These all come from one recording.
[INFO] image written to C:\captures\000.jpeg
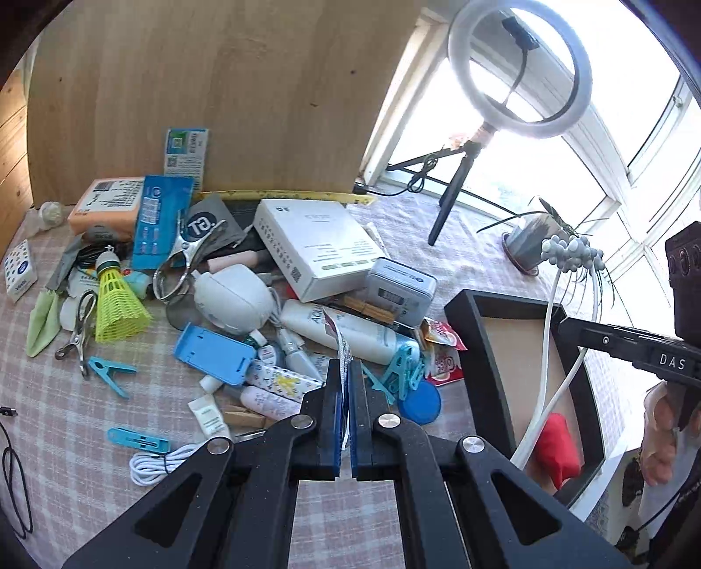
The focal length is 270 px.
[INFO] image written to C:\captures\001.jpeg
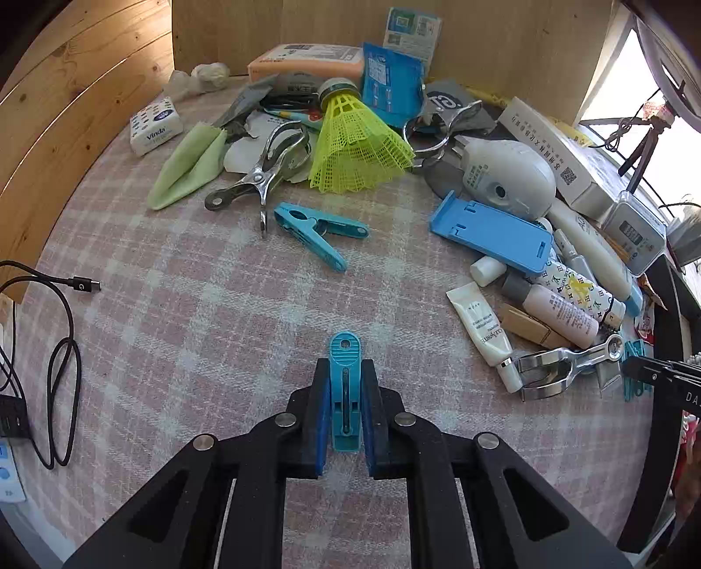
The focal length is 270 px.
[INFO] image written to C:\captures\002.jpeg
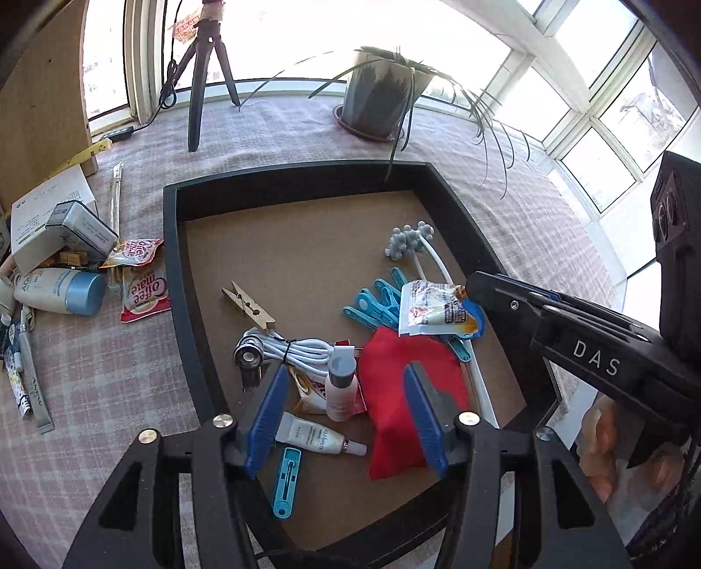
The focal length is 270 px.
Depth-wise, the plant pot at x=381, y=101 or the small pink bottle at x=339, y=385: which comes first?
the small pink bottle
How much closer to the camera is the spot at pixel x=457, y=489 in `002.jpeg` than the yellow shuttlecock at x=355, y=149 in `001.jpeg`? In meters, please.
0.103 m
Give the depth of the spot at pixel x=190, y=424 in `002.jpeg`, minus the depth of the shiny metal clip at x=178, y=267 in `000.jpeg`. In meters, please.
-0.080 m
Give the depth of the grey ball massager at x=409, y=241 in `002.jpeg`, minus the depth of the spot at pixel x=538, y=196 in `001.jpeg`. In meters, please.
0.116 m
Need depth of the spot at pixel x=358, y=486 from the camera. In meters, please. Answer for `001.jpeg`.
0.106 m
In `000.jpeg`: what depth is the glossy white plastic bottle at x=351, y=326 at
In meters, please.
0.249 m
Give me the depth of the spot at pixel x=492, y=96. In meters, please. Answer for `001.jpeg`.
0.204 m
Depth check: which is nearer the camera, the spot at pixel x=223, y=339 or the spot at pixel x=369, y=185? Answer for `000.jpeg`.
the spot at pixel x=223, y=339
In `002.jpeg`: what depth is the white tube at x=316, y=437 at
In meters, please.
0.177 m
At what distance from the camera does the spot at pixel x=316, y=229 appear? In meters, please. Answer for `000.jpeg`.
0.274 m
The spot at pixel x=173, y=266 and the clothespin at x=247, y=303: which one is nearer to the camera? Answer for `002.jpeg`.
the spot at pixel x=173, y=266
